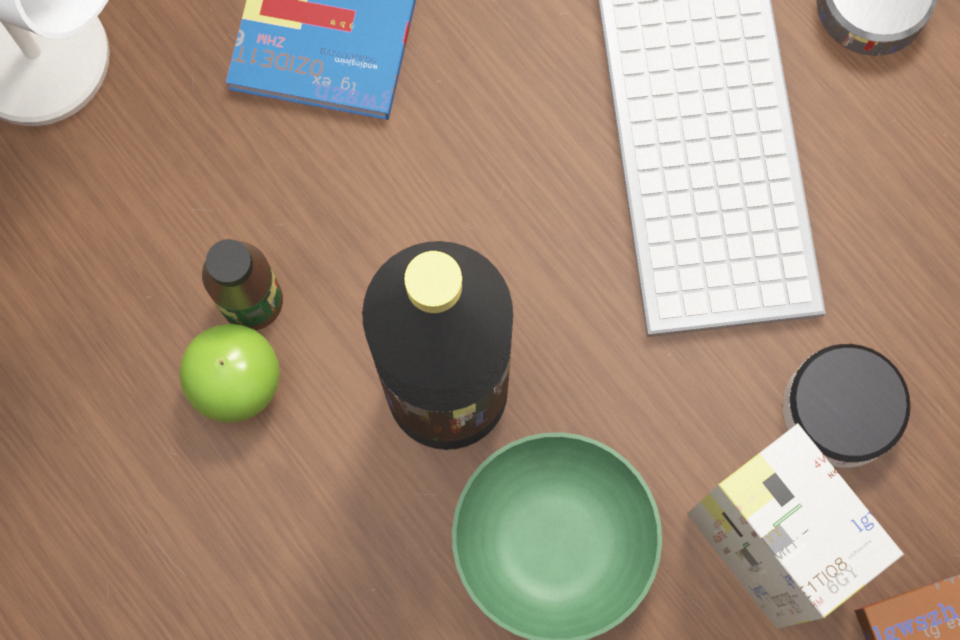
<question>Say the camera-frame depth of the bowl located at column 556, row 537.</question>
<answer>Roughly 110.2cm.</answer>
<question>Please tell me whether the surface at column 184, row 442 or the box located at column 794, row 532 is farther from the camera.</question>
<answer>The surface at column 184, row 442, by depth.</answer>
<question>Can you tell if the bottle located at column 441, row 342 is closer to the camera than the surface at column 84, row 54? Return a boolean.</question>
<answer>True</answer>
